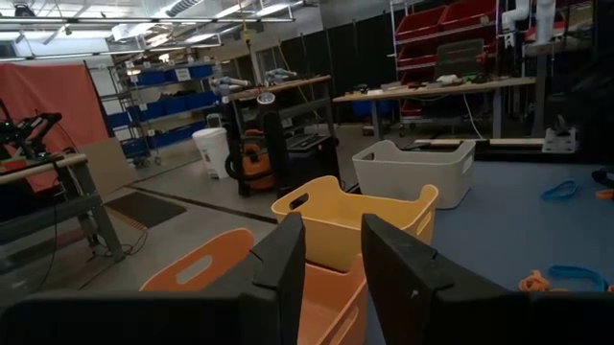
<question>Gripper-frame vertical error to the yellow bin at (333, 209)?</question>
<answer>17.6 centimeters down</answer>
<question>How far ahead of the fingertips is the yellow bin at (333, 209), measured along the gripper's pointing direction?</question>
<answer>37.5 centimeters</answer>
